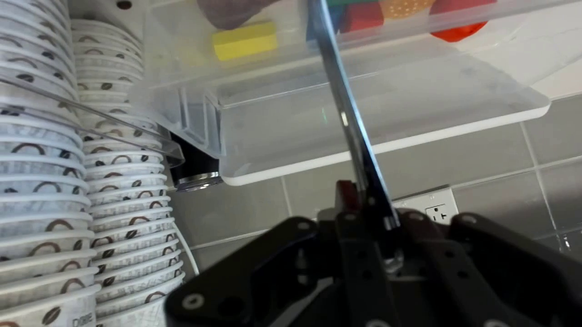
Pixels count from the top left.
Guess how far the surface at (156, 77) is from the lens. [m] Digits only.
0.164

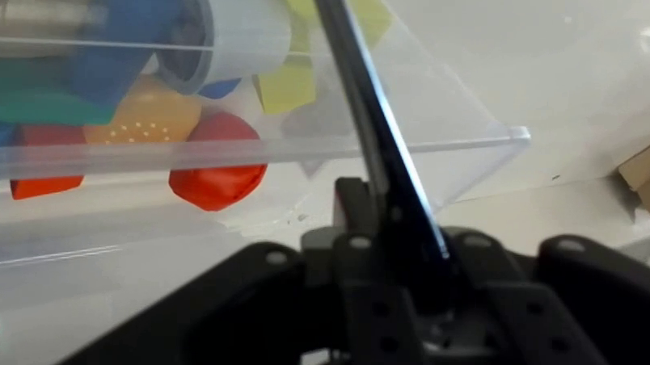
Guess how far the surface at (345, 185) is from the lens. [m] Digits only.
0.165

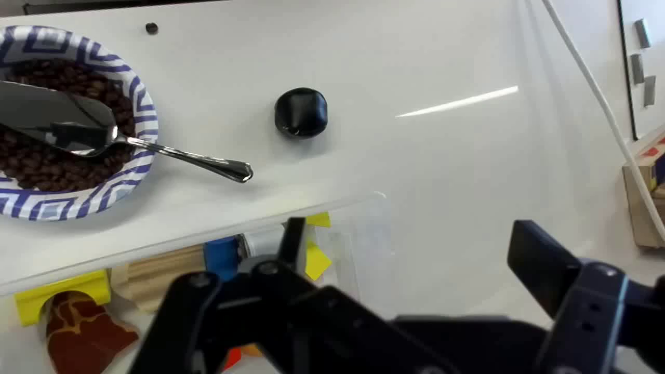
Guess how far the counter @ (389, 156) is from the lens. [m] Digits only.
0.500

